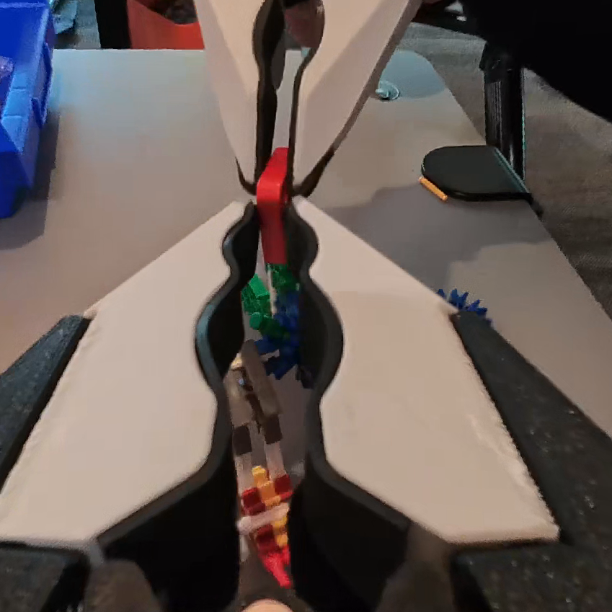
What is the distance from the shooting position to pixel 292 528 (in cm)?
22.9

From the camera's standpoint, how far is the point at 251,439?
0.258 metres

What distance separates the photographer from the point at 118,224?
0.344m

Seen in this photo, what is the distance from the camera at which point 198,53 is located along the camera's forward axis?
50.0 cm

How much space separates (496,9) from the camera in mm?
273

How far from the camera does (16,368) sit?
84 millimetres

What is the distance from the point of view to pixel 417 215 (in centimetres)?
38.0
